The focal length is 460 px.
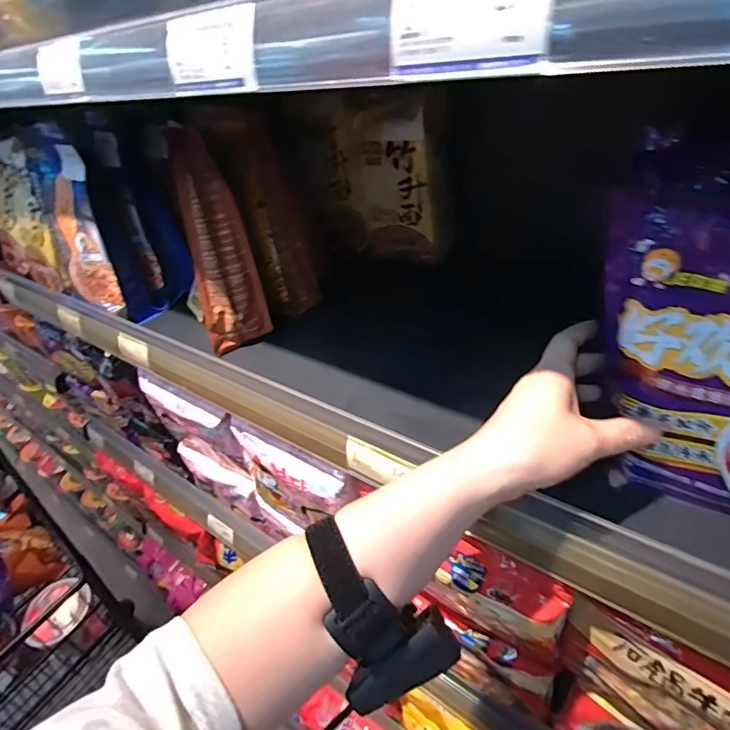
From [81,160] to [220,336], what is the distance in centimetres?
27.3

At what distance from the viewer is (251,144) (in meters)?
0.482

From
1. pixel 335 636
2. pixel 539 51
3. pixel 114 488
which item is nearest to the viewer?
pixel 539 51

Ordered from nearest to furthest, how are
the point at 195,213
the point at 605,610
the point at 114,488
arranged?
1. the point at 605,610
2. the point at 195,213
3. the point at 114,488

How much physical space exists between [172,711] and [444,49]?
332 millimetres

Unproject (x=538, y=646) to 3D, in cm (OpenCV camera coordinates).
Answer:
(16.4, 26.4, 45.8)

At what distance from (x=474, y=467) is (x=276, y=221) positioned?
1.292 ft

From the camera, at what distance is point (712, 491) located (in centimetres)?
30.5

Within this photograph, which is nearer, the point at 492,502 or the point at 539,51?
the point at 539,51

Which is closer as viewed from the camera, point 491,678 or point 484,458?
point 484,458

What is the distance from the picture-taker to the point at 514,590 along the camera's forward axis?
372 mm

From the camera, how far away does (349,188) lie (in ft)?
2.232

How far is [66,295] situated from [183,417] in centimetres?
32.7

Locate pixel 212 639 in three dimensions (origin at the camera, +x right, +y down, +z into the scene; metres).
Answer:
(-0.084, 0.149, 0.268)

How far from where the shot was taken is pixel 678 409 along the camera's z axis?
292mm

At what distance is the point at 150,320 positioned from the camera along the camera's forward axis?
0.656 metres

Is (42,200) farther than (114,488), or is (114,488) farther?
(114,488)

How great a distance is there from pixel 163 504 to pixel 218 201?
28.96 inches

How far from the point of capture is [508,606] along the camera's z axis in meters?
0.374

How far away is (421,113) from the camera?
1.797ft

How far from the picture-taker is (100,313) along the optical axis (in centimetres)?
65.4

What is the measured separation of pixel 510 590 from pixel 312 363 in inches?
11.13

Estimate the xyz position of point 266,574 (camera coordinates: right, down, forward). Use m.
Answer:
(-0.057, 0.120, 0.280)
